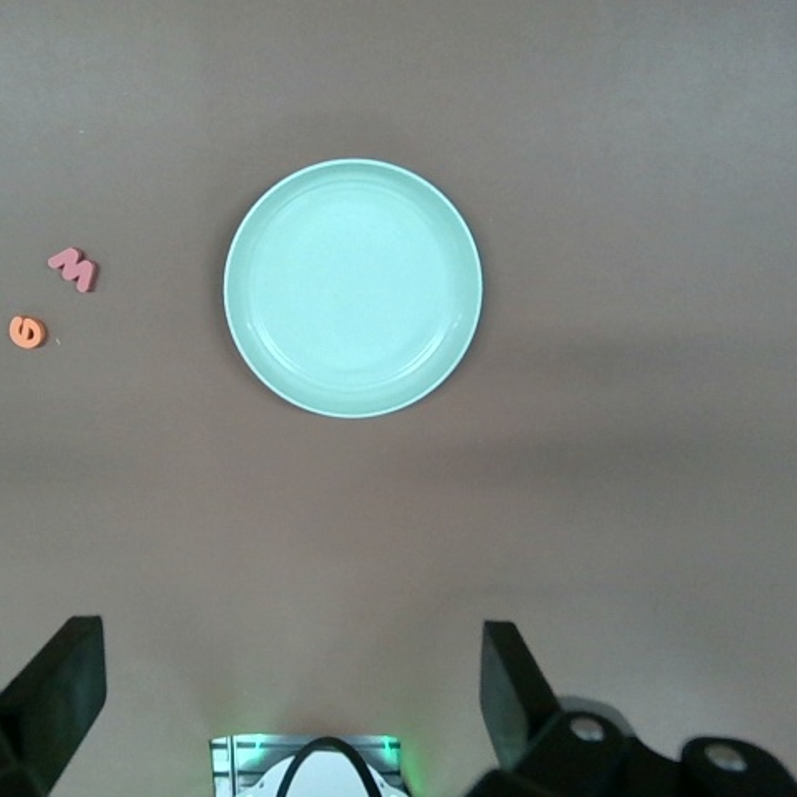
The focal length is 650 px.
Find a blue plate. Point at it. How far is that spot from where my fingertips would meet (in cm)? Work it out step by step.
Where the fingertips would meet: at (298, 634), depth ≈ 16.4 cm
Blue plate: at (354, 286), depth ≈ 51.2 cm
Forward = object depth - fingertip depth = 51.2 - 16.4 = 34.8 cm
Right of the fingertips ≈ 2.1 cm
Down from the fingertips ≈ -15.1 cm
Distance = √(forward² + right² + down²) = √(34.8² + 2.1² + (-15.1)²) = 38.0 cm
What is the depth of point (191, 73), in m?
0.467
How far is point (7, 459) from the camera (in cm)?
56.0
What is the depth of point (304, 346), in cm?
52.6
